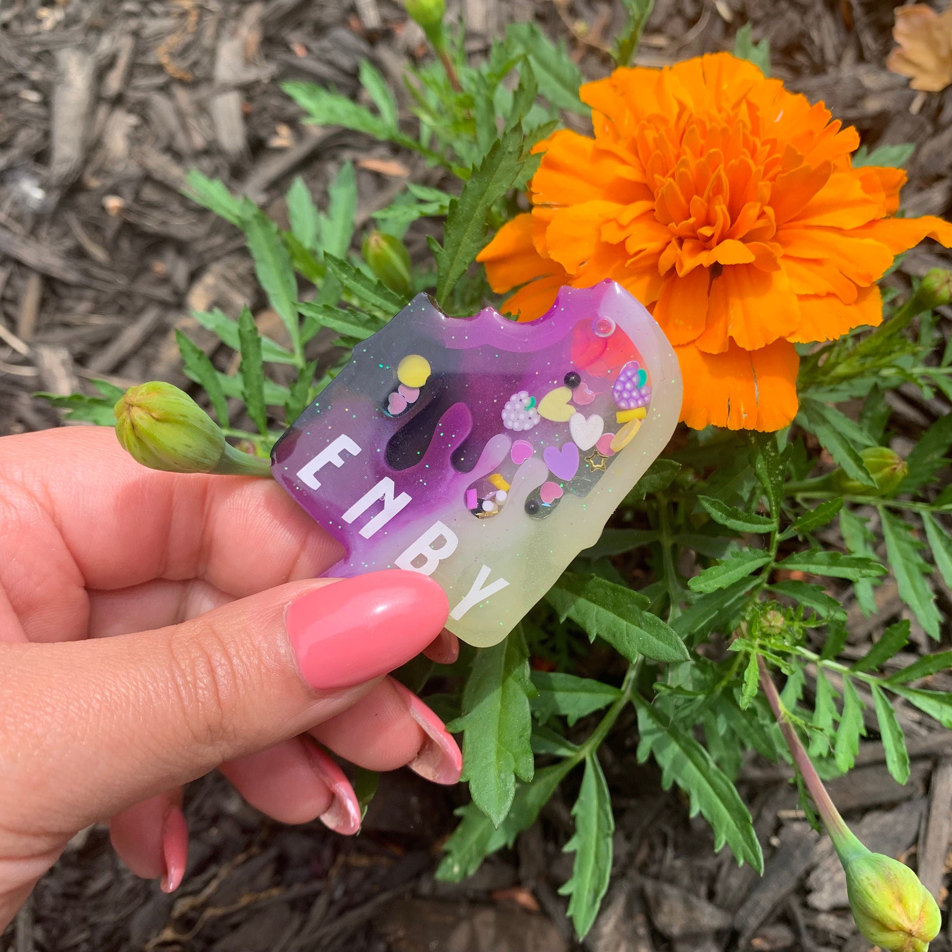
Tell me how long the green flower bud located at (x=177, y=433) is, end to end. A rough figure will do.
about 1 inch
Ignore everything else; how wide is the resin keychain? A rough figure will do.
about 2 inches
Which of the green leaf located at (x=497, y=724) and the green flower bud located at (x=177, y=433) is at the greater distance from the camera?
the green leaf
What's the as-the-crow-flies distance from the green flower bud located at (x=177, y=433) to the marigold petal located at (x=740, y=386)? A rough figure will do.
about 3 inches
